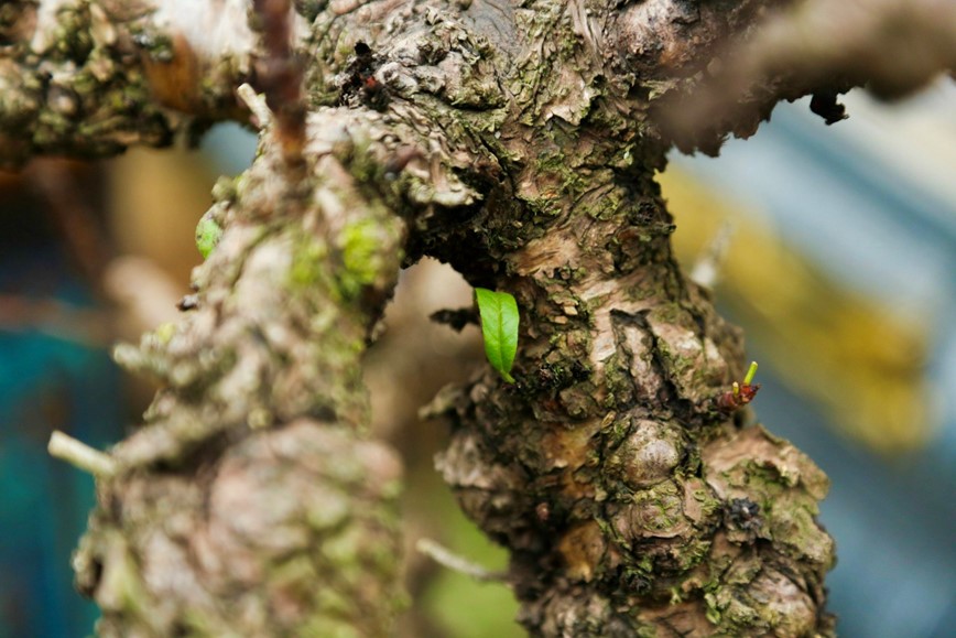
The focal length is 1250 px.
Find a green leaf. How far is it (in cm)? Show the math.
Location: (499, 328)
Edge pixels: (492, 291), (509, 382)
Apparent size = √((509 - 492)² + (382 - 291)²) = 93 px
True size ≈ 1.3 cm
Distance from the camera = focal length · true size / apparent size = 1250 · 1.3 / 93 = 17.5 cm
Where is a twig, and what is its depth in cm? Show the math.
Location: (457, 562)
Edge pixels: (415, 543), (507, 583)
Apparent size = √((507 - 415)² + (583 - 543)²) = 100 px
True size ≈ 1.6 cm
Distance from the camera = focal length · true size / apparent size = 1250 · 1.6 / 100 = 20.0 cm
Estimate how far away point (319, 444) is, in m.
0.139
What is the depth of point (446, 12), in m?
0.175
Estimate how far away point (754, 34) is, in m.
0.173
